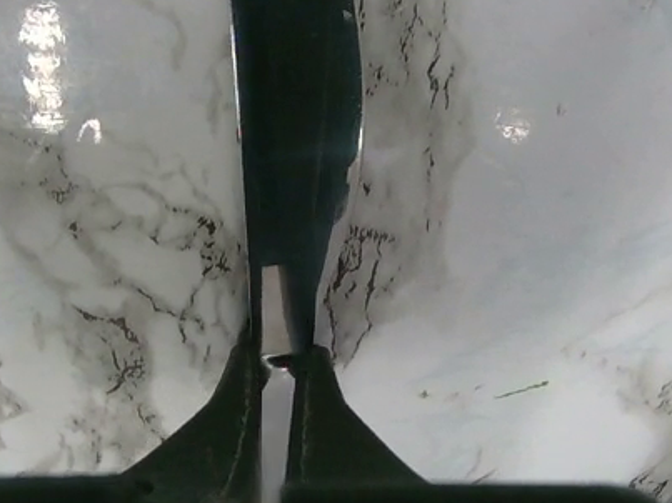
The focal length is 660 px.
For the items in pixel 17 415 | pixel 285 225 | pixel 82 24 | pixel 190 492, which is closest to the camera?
pixel 190 492

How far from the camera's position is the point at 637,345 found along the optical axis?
159mm

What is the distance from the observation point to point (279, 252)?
5.09 inches

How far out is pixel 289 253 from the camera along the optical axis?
5.11 inches

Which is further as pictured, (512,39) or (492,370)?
(492,370)

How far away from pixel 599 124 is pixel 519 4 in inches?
1.14

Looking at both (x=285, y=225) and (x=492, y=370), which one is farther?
(x=492, y=370)

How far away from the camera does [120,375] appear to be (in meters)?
0.15

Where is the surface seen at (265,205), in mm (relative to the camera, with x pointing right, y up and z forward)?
(-13, 9, 123)

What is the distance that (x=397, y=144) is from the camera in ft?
0.40

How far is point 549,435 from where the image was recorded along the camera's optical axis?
17.7cm

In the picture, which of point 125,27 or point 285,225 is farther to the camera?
point 285,225

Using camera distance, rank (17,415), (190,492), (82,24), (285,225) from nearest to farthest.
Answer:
(190,492), (82,24), (285,225), (17,415)

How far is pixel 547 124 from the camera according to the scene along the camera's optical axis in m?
0.12

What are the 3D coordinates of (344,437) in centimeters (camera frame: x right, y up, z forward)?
(0.1, -2.6, 9.0)

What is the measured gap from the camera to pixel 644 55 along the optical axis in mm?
116

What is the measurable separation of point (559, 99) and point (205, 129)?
0.208 ft

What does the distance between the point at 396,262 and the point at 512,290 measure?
28 mm

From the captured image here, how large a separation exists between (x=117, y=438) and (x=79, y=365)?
27mm

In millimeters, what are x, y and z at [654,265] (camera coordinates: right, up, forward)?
(69, -3, 145)

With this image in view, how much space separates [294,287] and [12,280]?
2.28 inches

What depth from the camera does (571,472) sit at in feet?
0.62

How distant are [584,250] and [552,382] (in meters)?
0.04
